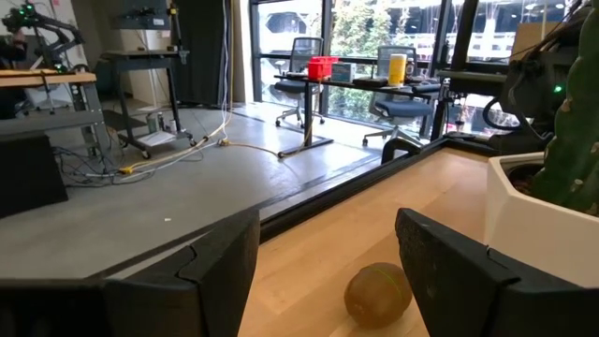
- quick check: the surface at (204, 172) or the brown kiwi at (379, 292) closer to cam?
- The brown kiwi at (379, 292), by the look of it.
